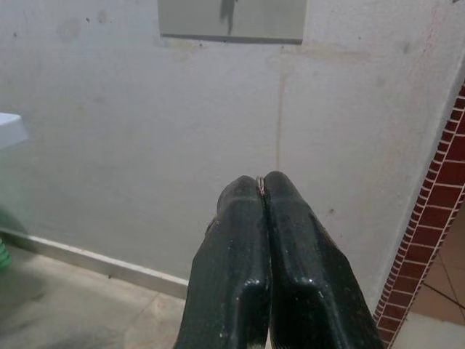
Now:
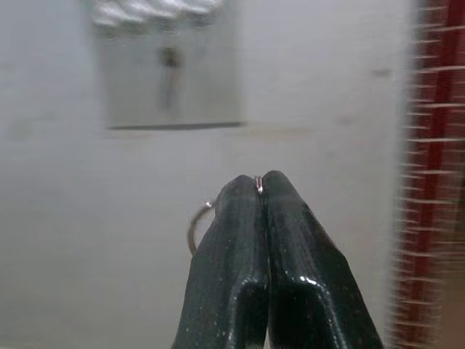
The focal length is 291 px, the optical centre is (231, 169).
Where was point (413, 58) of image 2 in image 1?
out of view
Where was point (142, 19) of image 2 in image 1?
out of view
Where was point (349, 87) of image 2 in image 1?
out of view
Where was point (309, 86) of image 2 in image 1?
out of view
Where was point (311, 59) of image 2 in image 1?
out of view
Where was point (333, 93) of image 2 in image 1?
out of view
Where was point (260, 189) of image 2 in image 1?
on the gripper
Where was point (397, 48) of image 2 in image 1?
out of view
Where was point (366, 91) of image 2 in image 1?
out of view
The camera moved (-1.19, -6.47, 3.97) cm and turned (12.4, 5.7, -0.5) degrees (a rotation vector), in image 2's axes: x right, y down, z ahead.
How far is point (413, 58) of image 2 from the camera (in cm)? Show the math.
In image 1: out of view, so can't triangulate
Depth by eye ≈ 46.4 cm
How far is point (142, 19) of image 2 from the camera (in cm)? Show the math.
In image 1: out of view, so can't triangulate
Depth by eye ≈ 53.8 cm
